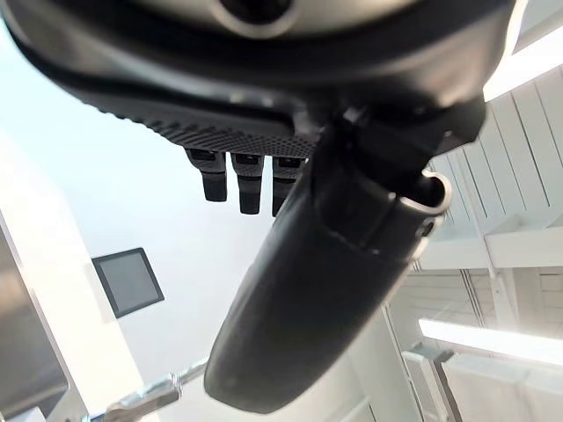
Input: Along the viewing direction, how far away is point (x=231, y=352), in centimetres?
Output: roughly 7.9 centimetres
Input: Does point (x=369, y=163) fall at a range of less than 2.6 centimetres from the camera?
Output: nope
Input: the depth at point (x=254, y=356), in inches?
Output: roughly 3.0 inches
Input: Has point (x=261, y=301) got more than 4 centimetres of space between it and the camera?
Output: yep
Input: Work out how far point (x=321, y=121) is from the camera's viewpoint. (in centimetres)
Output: roughly 5.7 centimetres
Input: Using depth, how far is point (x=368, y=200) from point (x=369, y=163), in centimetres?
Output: roughly 0.7 centimetres
